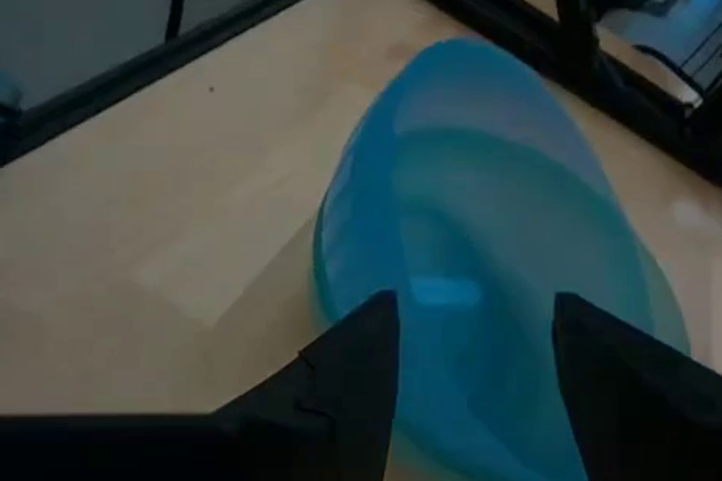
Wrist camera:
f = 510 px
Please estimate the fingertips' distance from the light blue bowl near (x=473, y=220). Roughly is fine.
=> 13 centimeters.
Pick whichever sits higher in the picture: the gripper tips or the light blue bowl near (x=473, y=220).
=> The light blue bowl near (x=473, y=220).
